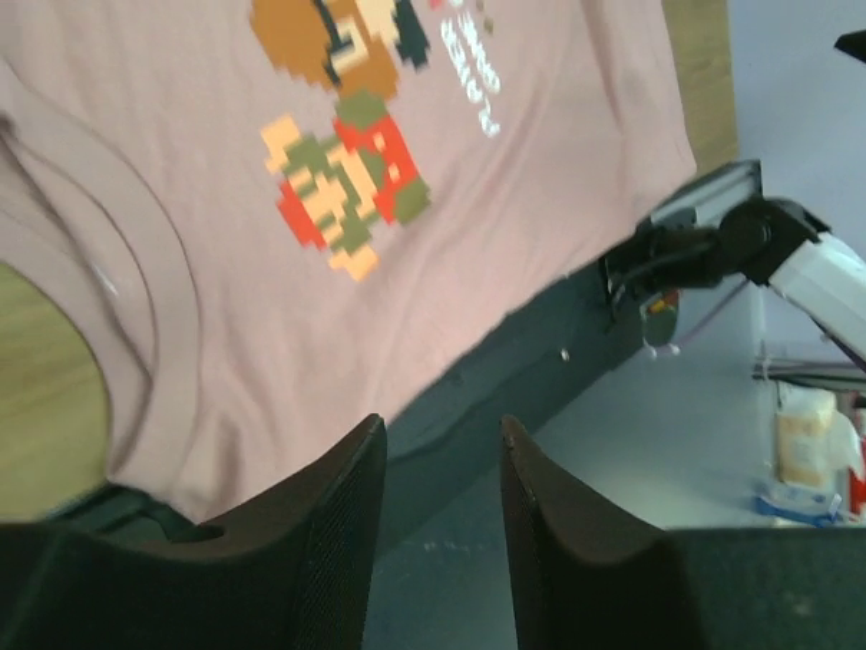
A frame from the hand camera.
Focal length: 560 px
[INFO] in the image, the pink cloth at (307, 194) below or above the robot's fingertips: above
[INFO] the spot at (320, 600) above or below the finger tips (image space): below
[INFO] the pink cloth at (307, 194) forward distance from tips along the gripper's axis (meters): 0.182
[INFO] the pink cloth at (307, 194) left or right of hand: left
